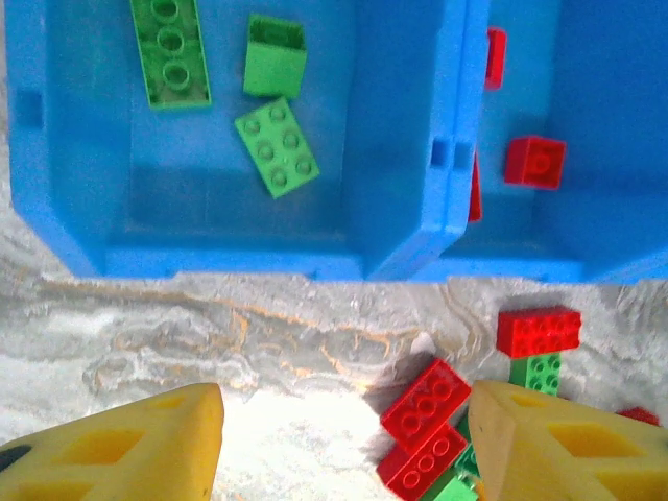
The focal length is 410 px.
### Counting the green lego located at (275, 141) and the small green brick located at (455, 484), how many lie further right in the image than the small green brick located at (455, 484): none or one?
None

### From the camera's view, if a tape measure were pulled out from the gripper to reach the small green brick located at (455, 484), which way would it extend, right or left?
Right

